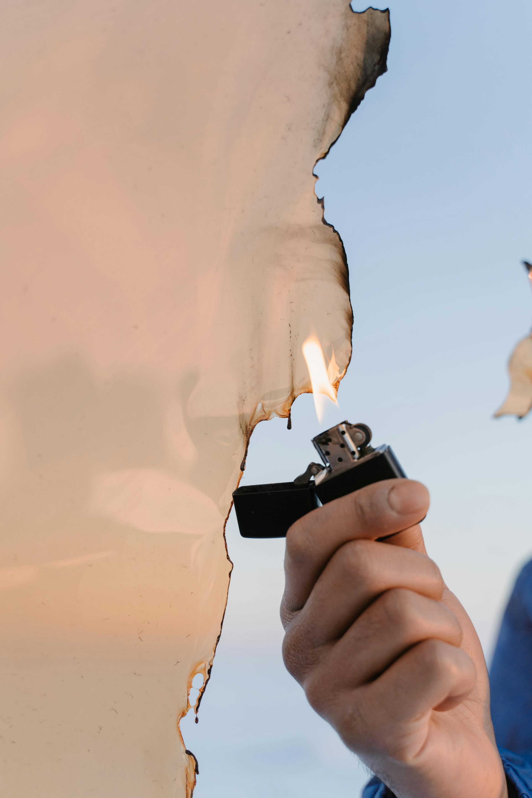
(1) Do you know how wide the orange flame @ 319,375 is?
Solution: 1.2 cm
(2) Estimate the distance from the camera to the black zippo lighter @ 316,482.
Solution: 21.6 cm
(3) Looking at this photo, what's the depth of the orange flame @ 319,375?
Solution: 24.7 cm
(4) What is the longest measurement of the orange flame @ 319,375?
Solution: 3.6 cm
